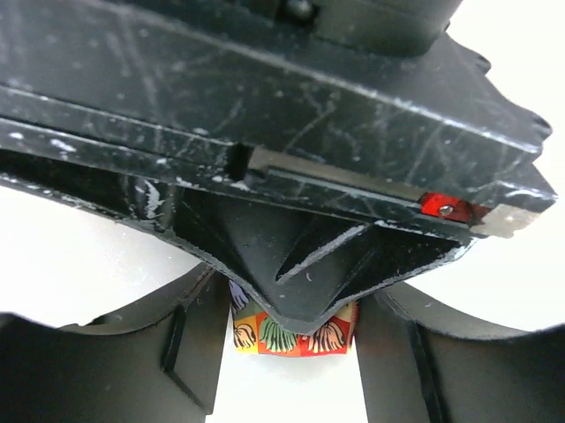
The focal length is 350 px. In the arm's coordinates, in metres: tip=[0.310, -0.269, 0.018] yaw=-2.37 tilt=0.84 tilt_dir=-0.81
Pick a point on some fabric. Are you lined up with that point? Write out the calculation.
Fabric: at (258, 335)
Spot straight below the gripper: (289, 256)
Gap right in the picture ≈ -0.012 m
Gap up in the picture ≈ -0.026 m
Picture right, in the arm's axes = (cos(yaw), sin(yaw)) = (cos(-2.37), sin(-2.37)) = (-0.717, -0.697)
Picture up, in the arm's axes = (-sin(yaw), cos(yaw)) = (0.697, -0.717)
Move = gap right · picture right + gap up · picture up = -0.012 · (-0.717, -0.697) + (-0.026) · (0.697, -0.717) = (-0.010, 0.027) m
Goal = tip + move = (0.310, -0.269) + (-0.010, 0.027) = (0.300, -0.242) m
Distance to move = √((-0.010)² + 0.027²) = 0.029 m
Lined up (within 0.02 m)? 0.029 ≥ 0.02, so no
